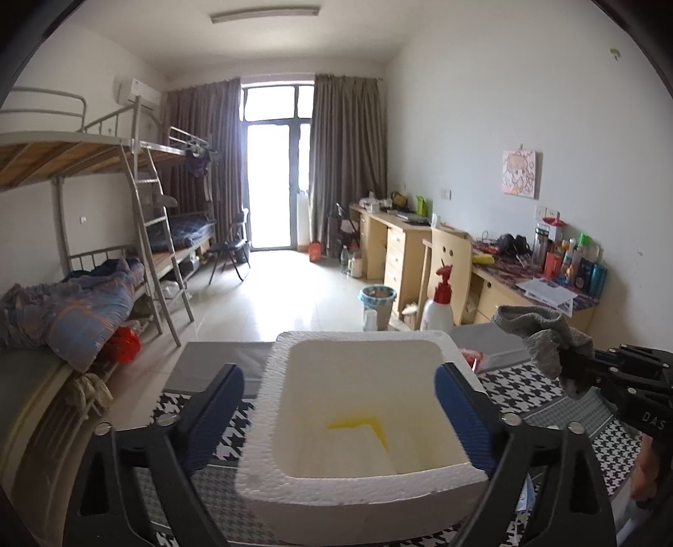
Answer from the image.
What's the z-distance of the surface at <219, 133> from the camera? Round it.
approx. 286 cm

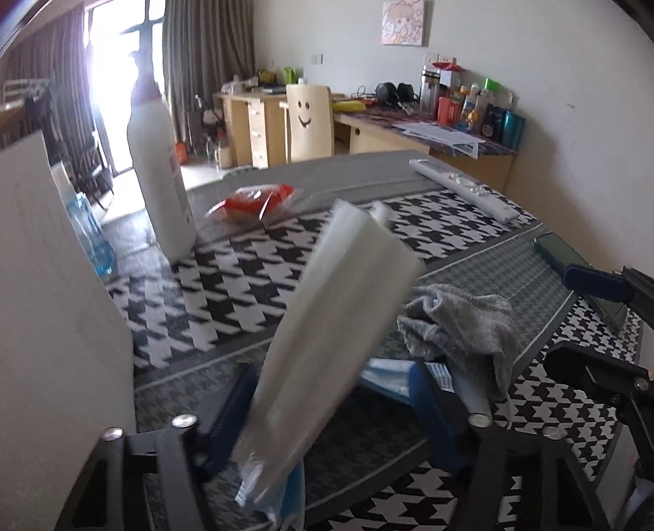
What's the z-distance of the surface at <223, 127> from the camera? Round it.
approx. 248 cm

